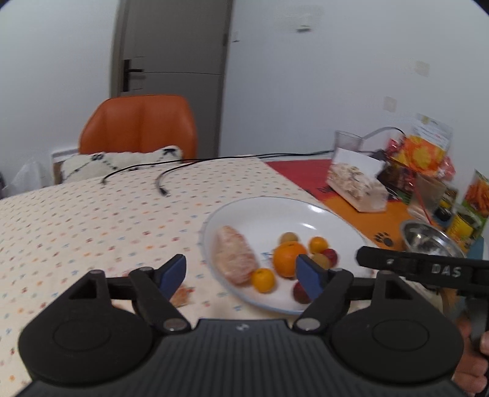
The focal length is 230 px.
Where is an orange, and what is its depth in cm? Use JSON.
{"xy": [286, 254], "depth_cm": 23.7}
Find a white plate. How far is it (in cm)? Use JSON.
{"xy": [260, 218], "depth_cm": 32.6}
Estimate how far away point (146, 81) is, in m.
1.339
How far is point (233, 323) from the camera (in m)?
0.062
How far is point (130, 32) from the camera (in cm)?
108.0
